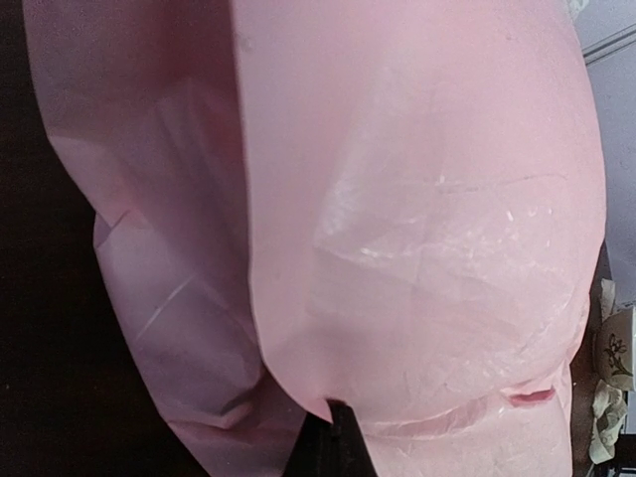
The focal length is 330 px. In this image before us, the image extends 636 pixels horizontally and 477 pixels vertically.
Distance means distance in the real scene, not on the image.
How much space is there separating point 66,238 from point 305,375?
86 mm

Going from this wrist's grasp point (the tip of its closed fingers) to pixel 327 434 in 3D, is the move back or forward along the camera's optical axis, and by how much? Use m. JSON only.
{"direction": "back", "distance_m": 0.018}

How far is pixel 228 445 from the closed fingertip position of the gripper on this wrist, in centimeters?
3.2

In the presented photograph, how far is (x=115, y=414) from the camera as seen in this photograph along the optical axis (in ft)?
0.271

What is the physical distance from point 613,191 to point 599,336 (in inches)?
15.02

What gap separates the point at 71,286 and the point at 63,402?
0.037 metres

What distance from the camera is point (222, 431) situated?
83mm

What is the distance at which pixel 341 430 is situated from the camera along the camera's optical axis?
7.5cm

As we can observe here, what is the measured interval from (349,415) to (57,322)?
0.093m

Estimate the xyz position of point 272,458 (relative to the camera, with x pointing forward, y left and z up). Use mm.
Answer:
(86, 16, -63)

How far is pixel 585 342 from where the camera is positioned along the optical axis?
323mm

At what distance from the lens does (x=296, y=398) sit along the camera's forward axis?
7.9cm

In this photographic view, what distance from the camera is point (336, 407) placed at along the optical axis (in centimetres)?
8.7

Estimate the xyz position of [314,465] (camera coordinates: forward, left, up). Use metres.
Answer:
(0.062, 0.003, -0.047)

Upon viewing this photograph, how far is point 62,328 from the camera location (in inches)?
3.13

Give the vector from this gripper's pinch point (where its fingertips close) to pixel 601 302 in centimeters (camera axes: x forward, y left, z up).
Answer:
(30.3, -42.9, -3.1)

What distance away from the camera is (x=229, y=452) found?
0.281 ft

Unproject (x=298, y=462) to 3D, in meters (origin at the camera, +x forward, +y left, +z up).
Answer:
(0.063, 0.006, -0.047)

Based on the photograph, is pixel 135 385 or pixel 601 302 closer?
pixel 135 385

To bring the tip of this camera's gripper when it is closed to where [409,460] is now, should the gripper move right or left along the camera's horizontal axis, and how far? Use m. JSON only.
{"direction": "right", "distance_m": 0.027}

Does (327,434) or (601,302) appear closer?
(327,434)

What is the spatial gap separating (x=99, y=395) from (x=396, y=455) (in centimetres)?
9.6

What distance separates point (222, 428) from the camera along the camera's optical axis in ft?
0.269

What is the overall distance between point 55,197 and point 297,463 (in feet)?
0.352
